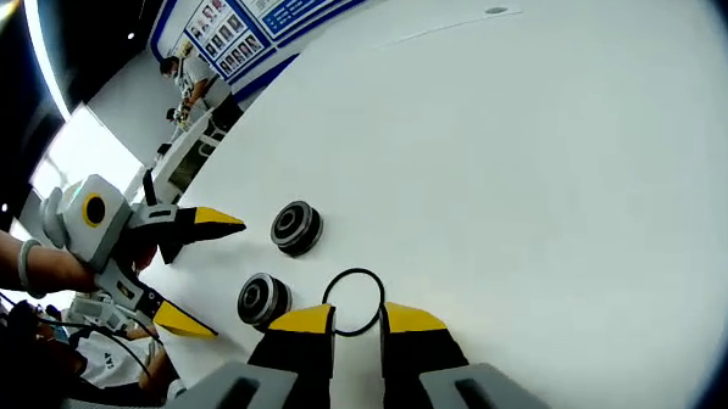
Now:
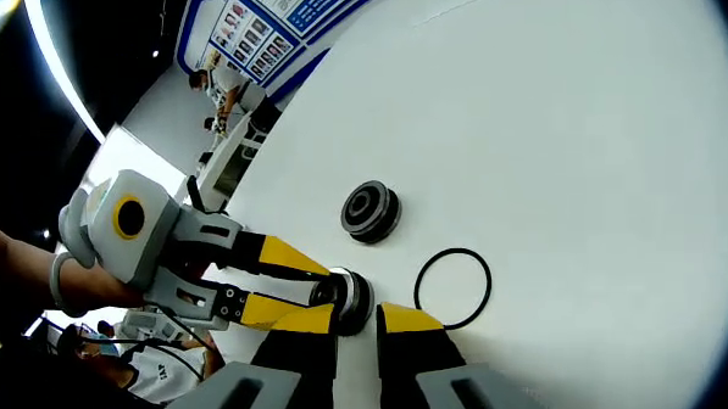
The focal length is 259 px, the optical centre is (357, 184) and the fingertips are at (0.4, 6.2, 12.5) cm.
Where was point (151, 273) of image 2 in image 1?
[106, 258]
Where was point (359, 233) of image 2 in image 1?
[284, 245]
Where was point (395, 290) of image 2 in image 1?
[308, 298]
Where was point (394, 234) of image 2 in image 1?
[315, 248]
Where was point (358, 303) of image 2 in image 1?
[276, 306]
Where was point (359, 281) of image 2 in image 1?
[279, 287]
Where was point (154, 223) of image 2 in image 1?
[112, 216]
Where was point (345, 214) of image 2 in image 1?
[274, 228]
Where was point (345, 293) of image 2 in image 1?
[266, 297]
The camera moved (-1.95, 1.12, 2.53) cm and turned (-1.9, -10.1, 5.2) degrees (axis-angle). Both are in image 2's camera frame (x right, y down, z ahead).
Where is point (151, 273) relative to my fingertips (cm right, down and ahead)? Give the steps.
Same point in image 1: (106, 258)
Lens distortion: too large to triangulate
Depth by eye ≈ 13.3 cm
Right of the camera ≈ -14.7 cm
Down from the camera ≈ 6.4 cm
Offset = (right, down, depth) − fingertips = (-14.7, 6.4, 13.3) − (0.4, 6.2, 12.5) = (-15.1, 0.2, 0.8) cm
Between the fingers? no
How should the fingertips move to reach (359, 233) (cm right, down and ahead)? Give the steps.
Same point in image 1: (284, 245)
Lens distortion: too large to triangulate
Depth by eye ≈ 16.8 cm
Right of the camera = (x − centre x) × depth ÷ focal length = (359 − 357) × 16.8 ÷ 259 = 0.1 cm
Down from the camera = (y − centre y) × depth ÷ focal length = (233 − 184) × 16.8 ÷ 259 = 3.2 cm
Offset = (right, down, depth) − fingertips = (0.1, 3.2, 16.8) − (0.4, 6.2, 12.5) = (-0.3, -3.0, 4.3) cm
Between the fingers? no
